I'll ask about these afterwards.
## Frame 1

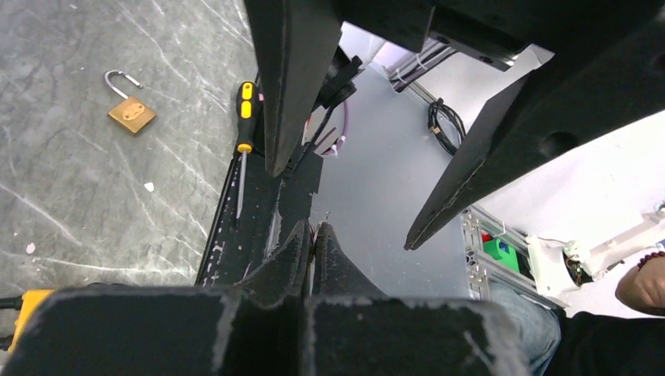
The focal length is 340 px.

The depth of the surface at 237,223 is 38.8 centimeters.
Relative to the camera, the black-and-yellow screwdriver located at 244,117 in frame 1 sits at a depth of 43.1 centimeters.
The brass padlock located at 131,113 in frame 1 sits 34.8 centimeters from the camera.
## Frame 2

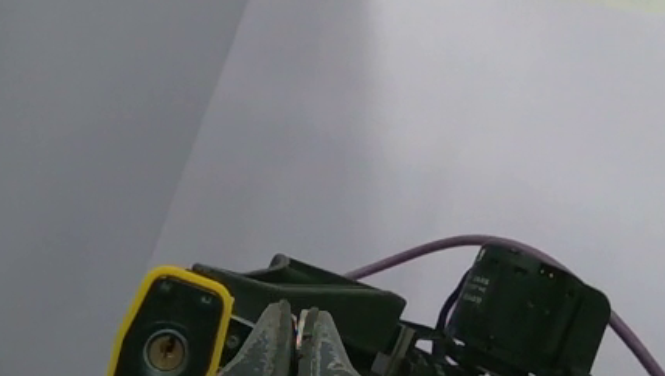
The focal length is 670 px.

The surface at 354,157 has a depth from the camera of 87.3 centimeters.
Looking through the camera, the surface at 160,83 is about 90.0 centimeters away.
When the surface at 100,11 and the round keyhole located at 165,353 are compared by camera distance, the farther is the surface at 100,11.
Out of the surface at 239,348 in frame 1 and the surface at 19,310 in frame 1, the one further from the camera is the surface at 19,310 in frame 1.
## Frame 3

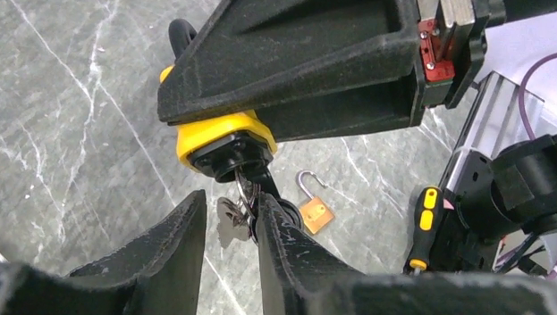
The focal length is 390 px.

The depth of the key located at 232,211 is 15.1 centimeters.
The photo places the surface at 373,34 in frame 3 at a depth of 10.6 centimeters.
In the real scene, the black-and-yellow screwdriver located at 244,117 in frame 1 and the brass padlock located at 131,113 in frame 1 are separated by 12.9 centimeters, point to point.
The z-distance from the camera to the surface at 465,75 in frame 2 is 84.7 centimeters.
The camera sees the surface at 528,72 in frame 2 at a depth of 81.9 centimeters.
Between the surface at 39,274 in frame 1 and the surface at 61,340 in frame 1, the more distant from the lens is the surface at 39,274 in frame 1.
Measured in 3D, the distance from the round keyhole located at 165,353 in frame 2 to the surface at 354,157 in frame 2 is 68.6 centimeters.
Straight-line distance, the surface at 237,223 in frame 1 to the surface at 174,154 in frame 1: 10.4 centimeters.
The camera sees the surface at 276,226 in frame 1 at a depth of 42.1 centimeters.
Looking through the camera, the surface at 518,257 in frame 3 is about 47.5 centimeters away.
